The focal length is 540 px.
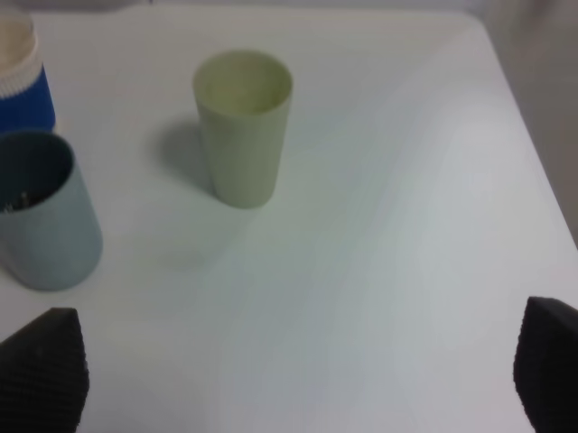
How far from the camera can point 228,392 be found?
354mm

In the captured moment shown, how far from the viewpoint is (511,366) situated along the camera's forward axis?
375 millimetres

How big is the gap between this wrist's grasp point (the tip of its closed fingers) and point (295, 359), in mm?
259

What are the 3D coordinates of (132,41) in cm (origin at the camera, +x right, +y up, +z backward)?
(-16.5, 19.0, -58.6)

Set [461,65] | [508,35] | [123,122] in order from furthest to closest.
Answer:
1. [508,35]
2. [461,65]
3. [123,122]

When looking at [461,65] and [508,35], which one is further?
[508,35]

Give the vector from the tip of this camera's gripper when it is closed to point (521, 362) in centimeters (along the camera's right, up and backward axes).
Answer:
(4.7, 0.0, 0.0)

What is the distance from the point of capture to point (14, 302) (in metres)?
0.388

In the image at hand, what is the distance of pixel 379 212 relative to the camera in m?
0.456

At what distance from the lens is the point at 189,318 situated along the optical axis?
1.267 ft

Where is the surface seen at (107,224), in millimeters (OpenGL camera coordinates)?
(-143, -4, -435)

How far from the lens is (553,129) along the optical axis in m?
0.785

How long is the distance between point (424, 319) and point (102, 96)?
36.1 cm

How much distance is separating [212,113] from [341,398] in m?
0.206

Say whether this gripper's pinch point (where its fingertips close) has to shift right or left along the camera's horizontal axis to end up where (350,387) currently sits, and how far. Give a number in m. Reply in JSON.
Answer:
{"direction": "right", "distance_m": 0.038}

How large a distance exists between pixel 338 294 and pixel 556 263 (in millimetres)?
178

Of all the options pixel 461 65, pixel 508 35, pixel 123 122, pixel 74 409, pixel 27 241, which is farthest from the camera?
pixel 508 35

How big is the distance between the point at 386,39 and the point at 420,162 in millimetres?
193

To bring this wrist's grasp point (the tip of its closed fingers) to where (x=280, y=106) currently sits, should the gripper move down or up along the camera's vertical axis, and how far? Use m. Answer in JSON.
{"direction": "up", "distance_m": 0.106}

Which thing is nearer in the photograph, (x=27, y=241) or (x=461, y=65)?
(x=27, y=241)

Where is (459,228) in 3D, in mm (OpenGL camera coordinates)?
(142, -8, -450)

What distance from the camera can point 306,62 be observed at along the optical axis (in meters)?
0.581

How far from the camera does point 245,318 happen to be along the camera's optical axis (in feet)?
1.275

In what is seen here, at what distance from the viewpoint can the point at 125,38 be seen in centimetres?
59.0

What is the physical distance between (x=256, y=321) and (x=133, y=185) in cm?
16.6

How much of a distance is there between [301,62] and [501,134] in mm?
216

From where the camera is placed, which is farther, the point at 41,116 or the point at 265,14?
the point at 265,14
